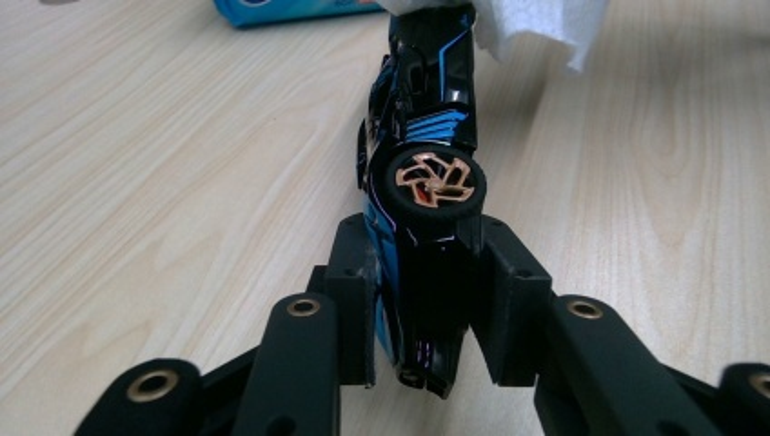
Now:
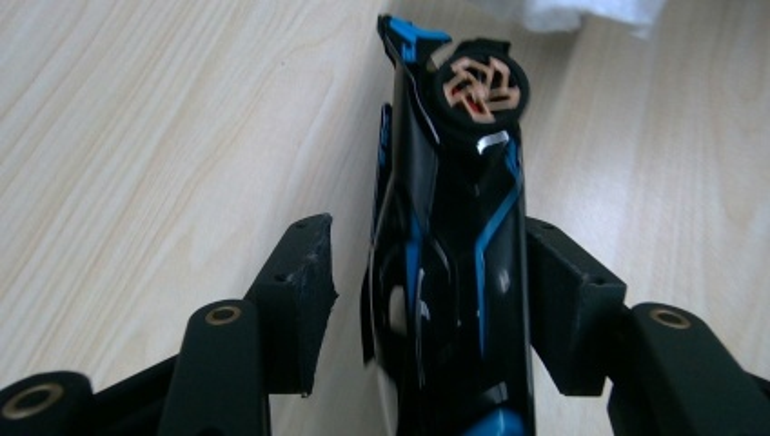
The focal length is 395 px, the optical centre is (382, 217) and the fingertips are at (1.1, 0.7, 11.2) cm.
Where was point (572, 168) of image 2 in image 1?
[519, 197]
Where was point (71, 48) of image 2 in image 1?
[104, 104]
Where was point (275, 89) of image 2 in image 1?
[264, 136]
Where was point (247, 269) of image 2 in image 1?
[208, 272]
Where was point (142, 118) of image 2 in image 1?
[146, 152]
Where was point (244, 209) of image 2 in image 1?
[216, 222]
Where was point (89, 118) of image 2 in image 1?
[100, 151]
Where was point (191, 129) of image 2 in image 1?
[186, 161]
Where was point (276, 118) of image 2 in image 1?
[262, 155]
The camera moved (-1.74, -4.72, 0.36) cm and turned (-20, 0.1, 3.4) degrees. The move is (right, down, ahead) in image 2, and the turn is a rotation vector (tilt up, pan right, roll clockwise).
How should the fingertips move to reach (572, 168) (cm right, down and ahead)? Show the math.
In image 1: (519, 197)
Lens distortion: small
Without the rotation = (519, 197) rotated by (20, -0.1, -3.4) degrees = (524, 41)
Parallax in y = 41 − 168 = -127 px
Pixels from centre = 41 − 217 = -176 px
Depth = (focal length × move down − pixels from centre × move ahead) / parallax = (395 × (-4.72) − (-176) × 0.36) / (-127) = (-1864.4 − (-63.36)) / (-127) = -1801.04 / (-127) = 14.2 cm
Right of the camera = (x − centre x) × depth / focal length = (572 − 382) × 14.2 / 395 = 6.8 cm
Down from the camera = (y − centre y) × depth / focal length = (168 − 217) × 14.2 / 395 = -1.8 cm
From the fingertips = (right, down, depth) − fingertips = (6.8, -1.8, 14.2) − (1.1, 0.7, 11.2) = (5.7, -2.5, 3.0) cm
Between the fingers? no
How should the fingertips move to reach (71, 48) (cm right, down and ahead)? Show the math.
In image 1: (104, 104)
Lens distortion: small
Without the rotation = (104, 104) rotated by (20, -0.1, -3.4) degrees = (41, -48)
Parallax in y = -48 − 48 = -96 px
Pixels from centre = -48 − 217 = -265 px
Depth = (focal length × move down − pixels from centre × move ahead) / parallax = (395 × (-4.72) − (-265) × 0.36) / (-96) = (-1864.4 − (-95.4)) / (-96) = -1769 / (-96) = 18.4 cm
Right of the camera ≈ -14.7 cm
Down from the camera ≈ -7.9 cm
From the fingertips = (right, down, depth) − fingertips = (-14.7, -7.9, 18.4) − (1.1, 0.7, 11.2) = (-15.8, -8.6, 7.2) cm
Between the fingers? no
